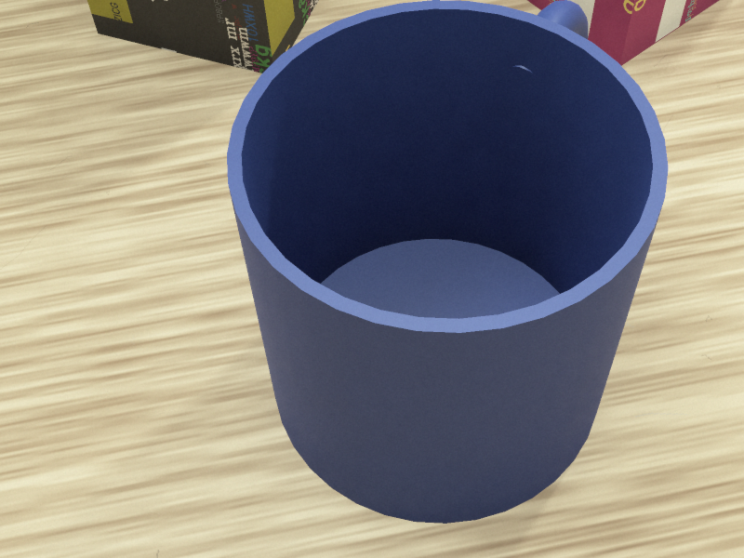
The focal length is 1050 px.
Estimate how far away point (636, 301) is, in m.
0.298
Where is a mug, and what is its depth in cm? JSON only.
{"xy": [444, 221], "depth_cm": 30.1}
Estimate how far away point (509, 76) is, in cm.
24.9
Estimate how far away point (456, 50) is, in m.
0.247
